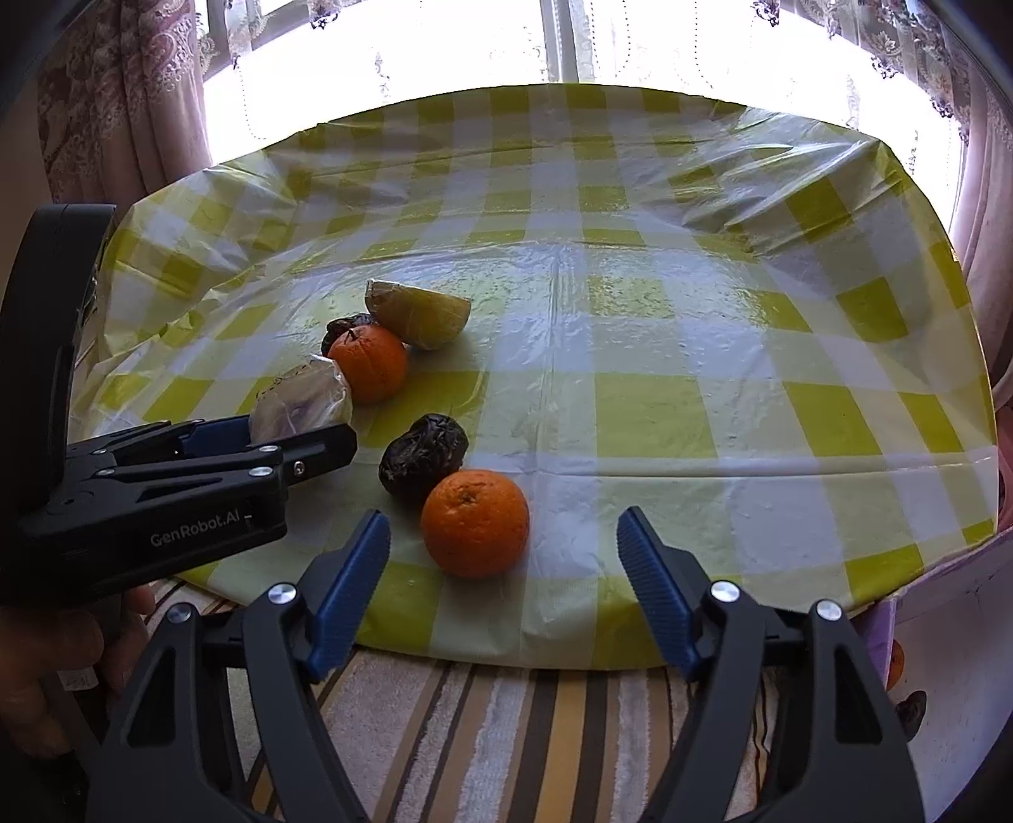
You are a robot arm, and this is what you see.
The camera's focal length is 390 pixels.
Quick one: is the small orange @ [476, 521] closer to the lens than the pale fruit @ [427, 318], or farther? closer
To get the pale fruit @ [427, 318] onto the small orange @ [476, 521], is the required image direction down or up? down
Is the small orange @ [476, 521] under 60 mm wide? Yes
